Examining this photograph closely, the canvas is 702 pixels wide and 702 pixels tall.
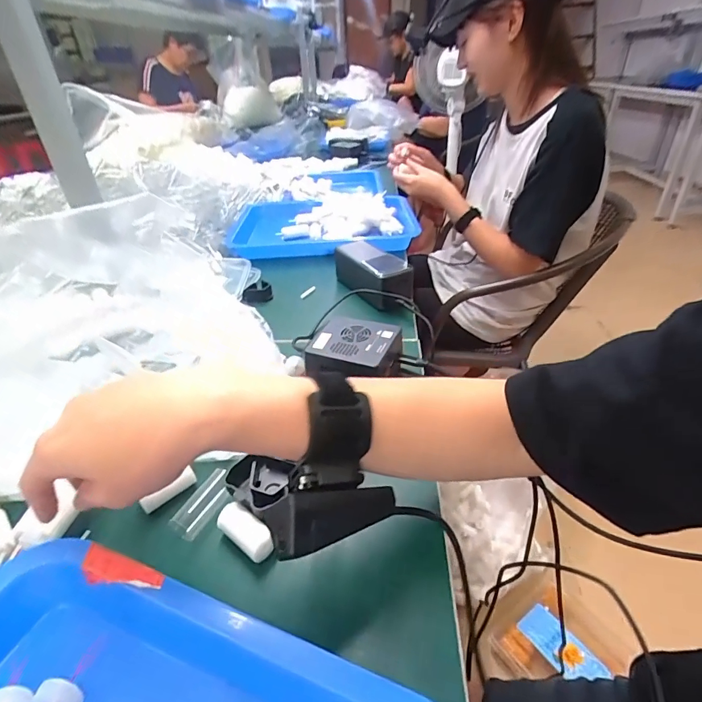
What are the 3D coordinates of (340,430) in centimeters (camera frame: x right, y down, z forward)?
(-0.6, 4.3, 22.4)

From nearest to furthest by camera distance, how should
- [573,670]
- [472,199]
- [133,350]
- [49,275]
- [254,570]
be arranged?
1. [254,570]
2. [49,275]
3. [133,350]
4. [573,670]
5. [472,199]

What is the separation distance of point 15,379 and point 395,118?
1.752 metres

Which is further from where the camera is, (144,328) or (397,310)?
(397,310)

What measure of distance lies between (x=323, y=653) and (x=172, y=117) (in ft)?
4.692

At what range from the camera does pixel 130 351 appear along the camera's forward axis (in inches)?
17.68

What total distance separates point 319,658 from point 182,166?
3.819ft

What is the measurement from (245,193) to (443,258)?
0.578 m

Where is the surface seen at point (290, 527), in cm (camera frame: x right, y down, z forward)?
(-3.1, 9.1, 21.7)

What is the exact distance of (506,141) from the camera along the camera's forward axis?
924 millimetres

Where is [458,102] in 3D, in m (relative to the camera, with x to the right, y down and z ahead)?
(0.377, -0.872, 1.473)

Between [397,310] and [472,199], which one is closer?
[397,310]

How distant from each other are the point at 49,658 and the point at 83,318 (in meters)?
0.301

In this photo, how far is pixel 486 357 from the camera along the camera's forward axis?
1.056 meters

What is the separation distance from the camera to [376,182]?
3.408 feet

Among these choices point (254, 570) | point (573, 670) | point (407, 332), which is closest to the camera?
point (254, 570)

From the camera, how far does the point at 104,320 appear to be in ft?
1.411

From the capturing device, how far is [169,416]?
0.198 meters

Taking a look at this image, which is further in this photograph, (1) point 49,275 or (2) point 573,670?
(2) point 573,670

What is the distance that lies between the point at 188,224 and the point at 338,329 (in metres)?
0.439

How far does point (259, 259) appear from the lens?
687 millimetres

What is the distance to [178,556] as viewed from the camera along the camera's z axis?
11.33 inches

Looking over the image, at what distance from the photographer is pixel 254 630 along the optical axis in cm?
21.0
